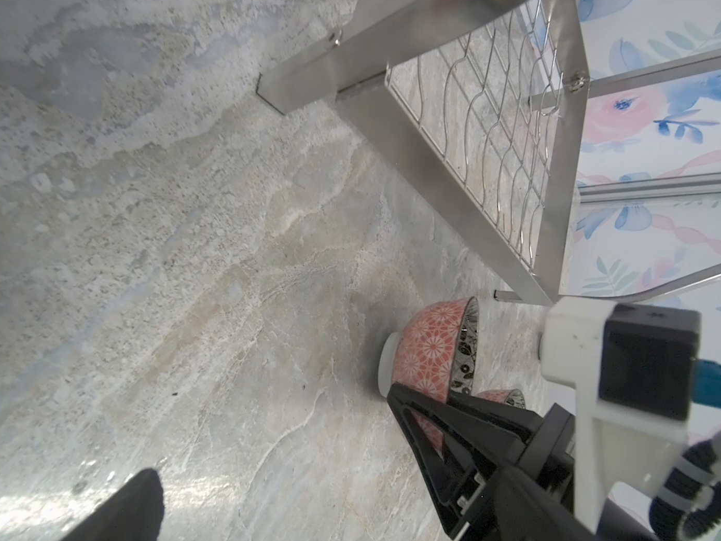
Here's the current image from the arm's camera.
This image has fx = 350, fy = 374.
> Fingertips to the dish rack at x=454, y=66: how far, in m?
0.359 metres
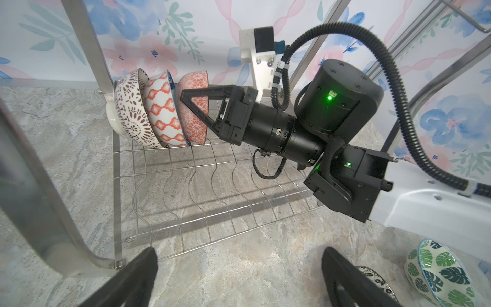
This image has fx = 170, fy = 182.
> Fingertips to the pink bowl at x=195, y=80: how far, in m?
0.233 metres
